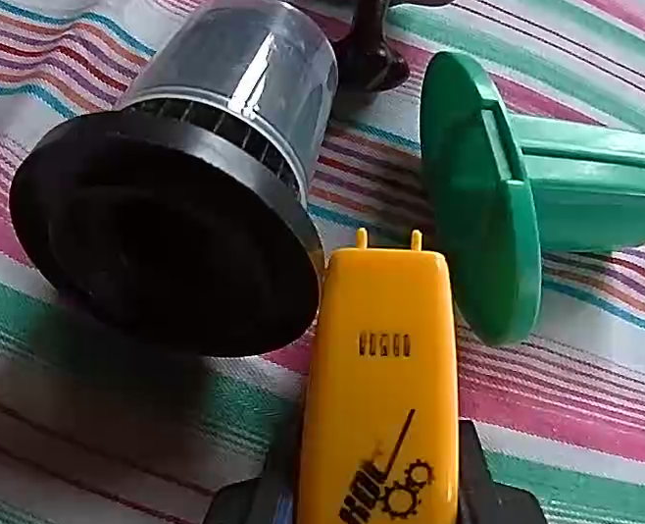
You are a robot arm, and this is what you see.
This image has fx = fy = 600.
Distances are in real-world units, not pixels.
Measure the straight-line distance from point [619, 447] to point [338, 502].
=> roughly 3.3 in
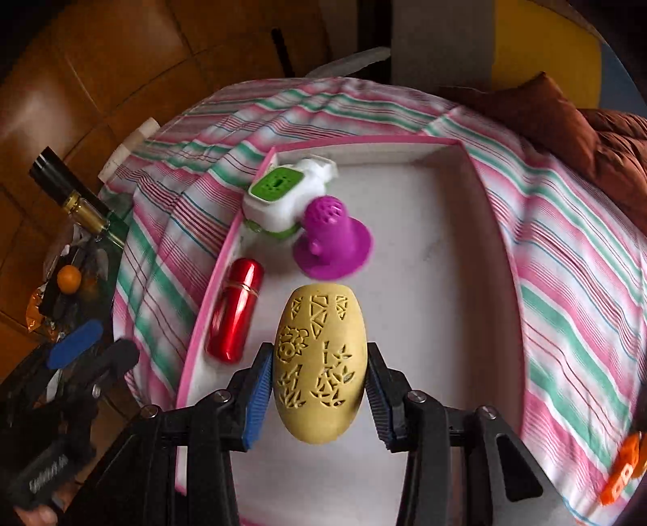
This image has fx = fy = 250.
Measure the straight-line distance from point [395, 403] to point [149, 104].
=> roughly 38.2 in
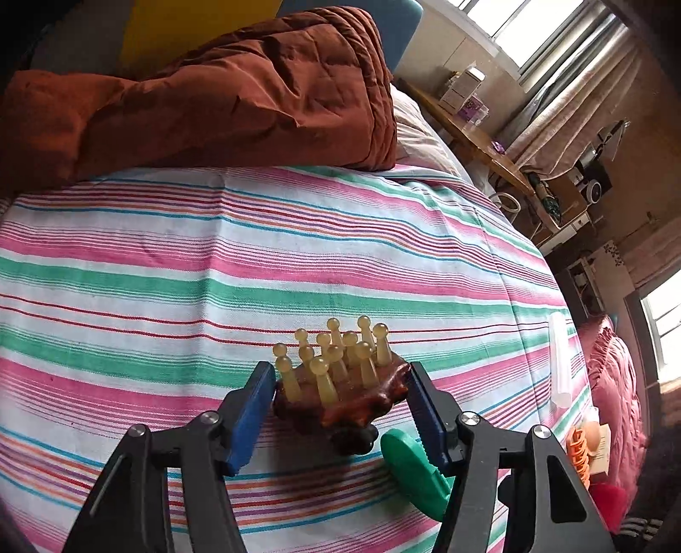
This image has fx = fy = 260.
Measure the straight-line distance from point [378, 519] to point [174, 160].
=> roughly 10.9 in
